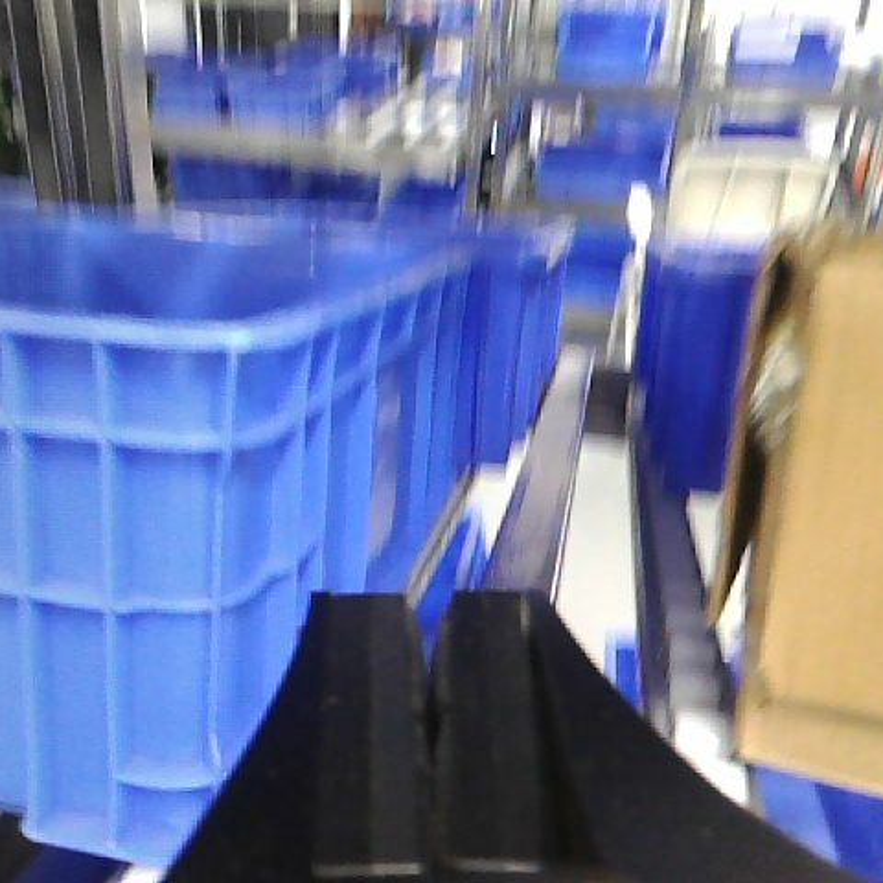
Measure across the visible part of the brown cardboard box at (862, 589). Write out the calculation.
Actual size ≈ 19.6 cm
Endpoints: (862, 234), (862, 790)
Apparent size = 790 - 234 = 556 px
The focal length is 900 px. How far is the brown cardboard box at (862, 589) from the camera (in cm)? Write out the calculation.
Depth = focal length * actual size / apparent size = 900 * 19.6 / 556 = 31.7 cm
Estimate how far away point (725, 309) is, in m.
0.610
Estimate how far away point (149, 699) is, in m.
0.254
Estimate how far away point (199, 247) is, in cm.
66.0
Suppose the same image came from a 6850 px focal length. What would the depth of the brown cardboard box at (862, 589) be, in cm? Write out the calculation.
Depth = focal length * actual size / apparent size = 6850 * 19.6 / 556 = 241.5 cm
